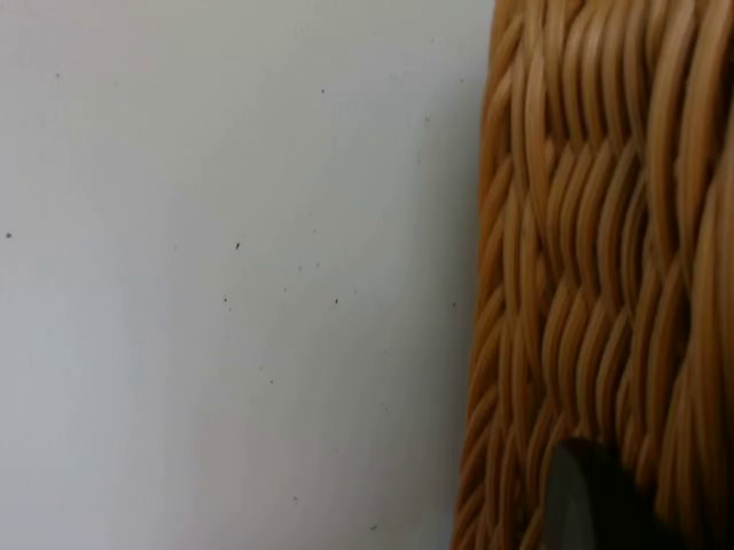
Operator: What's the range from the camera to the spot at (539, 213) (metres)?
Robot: Maybe 0.134 metres.
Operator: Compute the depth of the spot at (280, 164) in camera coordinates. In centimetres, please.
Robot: It's about 17.7 centimetres away.
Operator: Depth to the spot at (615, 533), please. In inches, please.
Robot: That's 3.4 inches.
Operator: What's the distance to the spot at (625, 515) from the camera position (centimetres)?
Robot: 9.0 centimetres or so.
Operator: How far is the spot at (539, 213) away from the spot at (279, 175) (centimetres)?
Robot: Straight line: 7.2 centimetres.
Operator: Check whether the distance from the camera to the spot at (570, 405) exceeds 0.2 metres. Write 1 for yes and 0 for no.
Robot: 0
